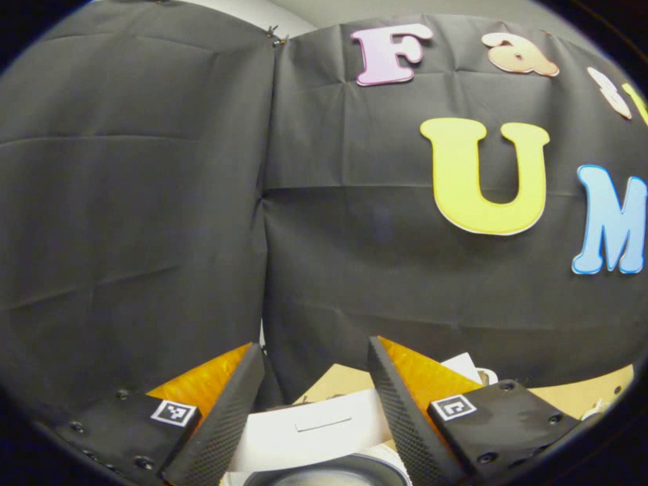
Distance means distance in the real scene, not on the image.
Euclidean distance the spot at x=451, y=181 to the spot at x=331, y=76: 0.58 m
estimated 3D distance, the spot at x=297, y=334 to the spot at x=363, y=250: 0.42 m
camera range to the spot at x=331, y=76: 0.68 m
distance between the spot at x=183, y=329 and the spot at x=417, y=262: 0.69 m
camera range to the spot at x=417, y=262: 0.60 m
